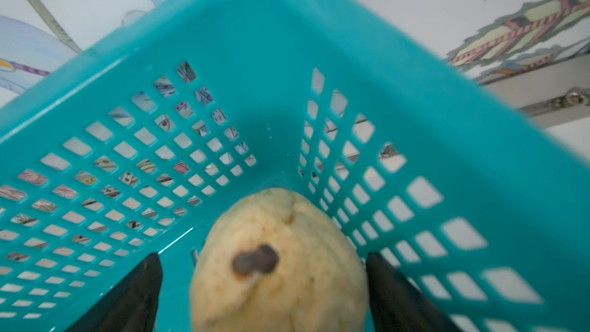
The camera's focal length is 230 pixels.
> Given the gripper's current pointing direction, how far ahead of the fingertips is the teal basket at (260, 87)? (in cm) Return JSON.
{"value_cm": 4.6}
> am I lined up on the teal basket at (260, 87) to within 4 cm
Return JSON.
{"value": false}
